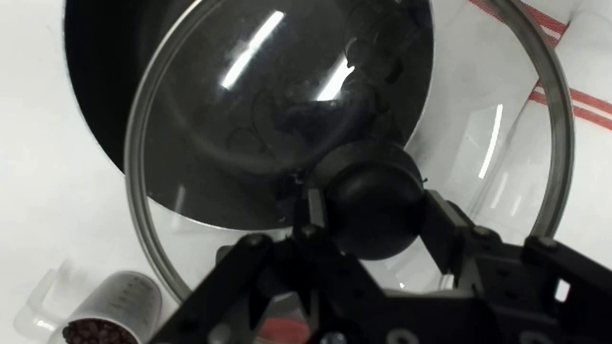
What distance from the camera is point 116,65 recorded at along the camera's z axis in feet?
0.900

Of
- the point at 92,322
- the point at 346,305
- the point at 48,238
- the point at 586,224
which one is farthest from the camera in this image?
the point at 586,224

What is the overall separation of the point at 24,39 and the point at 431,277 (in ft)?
1.577

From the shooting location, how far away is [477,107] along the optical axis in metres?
0.363

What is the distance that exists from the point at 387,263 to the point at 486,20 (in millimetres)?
274

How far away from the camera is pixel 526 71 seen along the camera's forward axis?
0.356 metres

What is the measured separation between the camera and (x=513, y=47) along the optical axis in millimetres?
347

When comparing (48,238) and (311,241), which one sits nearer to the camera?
(311,241)

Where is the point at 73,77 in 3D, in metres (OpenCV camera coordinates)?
(-0.155, -0.064, 0.234)

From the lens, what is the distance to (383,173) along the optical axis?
0.496ft

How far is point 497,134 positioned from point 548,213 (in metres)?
0.195

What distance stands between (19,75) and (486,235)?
394mm

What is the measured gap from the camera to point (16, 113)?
0.327 m

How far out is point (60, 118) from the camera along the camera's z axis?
331 mm

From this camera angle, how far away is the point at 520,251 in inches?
4.85

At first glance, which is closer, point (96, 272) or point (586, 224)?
point (96, 272)

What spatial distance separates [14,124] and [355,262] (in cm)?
37.5

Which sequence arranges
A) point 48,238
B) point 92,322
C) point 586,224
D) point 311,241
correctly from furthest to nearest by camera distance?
point 586,224 > point 48,238 > point 92,322 > point 311,241

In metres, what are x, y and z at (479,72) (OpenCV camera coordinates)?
(0.173, -0.101, 0.352)

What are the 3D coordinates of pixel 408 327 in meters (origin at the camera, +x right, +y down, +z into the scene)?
(0.022, 0.033, 0.075)

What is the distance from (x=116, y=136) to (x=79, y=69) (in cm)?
5.1

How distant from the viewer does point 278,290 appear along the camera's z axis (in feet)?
0.384

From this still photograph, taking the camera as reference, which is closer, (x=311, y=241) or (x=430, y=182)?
(x=311, y=241)
